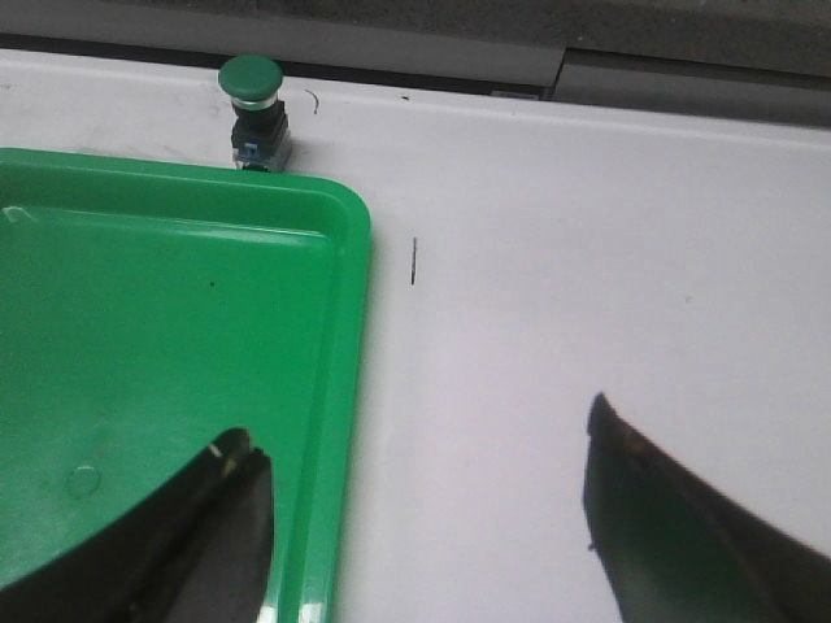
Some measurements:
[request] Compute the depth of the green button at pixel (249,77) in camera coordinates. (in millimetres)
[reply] 384 mm
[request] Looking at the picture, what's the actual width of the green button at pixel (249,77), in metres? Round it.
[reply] 0.04 m
